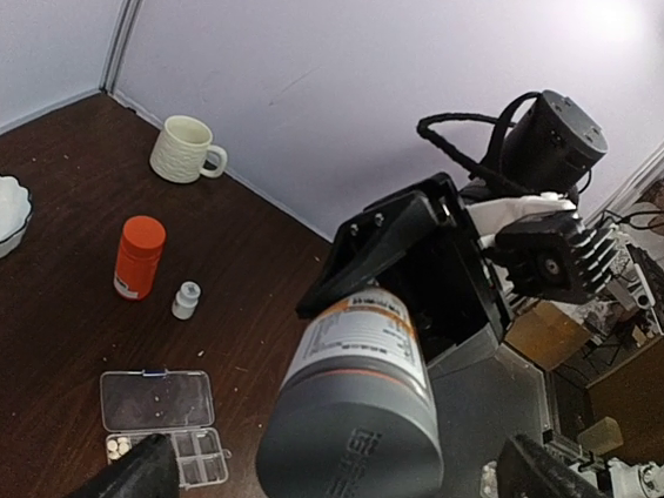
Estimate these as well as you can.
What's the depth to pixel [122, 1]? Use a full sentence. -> From where the picture was taken, pixel [122, 1] is about 633 millimeters away.
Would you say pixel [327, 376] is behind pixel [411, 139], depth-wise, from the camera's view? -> no
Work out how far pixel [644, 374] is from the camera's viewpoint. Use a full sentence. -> The camera sees pixel [644, 374] at a depth of 2135 millimeters.
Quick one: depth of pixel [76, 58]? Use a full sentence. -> The camera is separated from pixel [76, 58] by 617 millimeters.
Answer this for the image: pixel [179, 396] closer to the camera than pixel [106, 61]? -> yes
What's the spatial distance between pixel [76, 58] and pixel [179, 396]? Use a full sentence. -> The distance from pixel [76, 58] to pixel [179, 396] is 677 millimeters.
